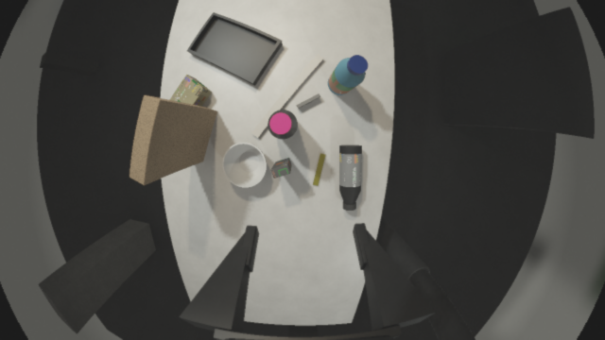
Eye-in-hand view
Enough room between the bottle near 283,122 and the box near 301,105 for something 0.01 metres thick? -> yes
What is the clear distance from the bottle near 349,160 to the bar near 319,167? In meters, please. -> 0.03 metres
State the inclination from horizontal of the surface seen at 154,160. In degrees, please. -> 90 degrees
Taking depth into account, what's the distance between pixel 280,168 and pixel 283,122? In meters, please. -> 0.09 metres
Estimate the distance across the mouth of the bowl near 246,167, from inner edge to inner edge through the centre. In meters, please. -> 0.08 metres
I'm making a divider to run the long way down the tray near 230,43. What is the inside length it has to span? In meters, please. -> 0.17 metres
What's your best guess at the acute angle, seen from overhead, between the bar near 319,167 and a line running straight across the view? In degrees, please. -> 77 degrees
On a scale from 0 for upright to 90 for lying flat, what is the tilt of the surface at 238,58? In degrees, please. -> 90 degrees
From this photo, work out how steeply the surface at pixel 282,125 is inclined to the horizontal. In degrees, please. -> 0 degrees
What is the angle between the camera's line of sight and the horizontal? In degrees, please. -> 79 degrees
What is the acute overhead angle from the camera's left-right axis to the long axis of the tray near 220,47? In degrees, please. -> 31 degrees
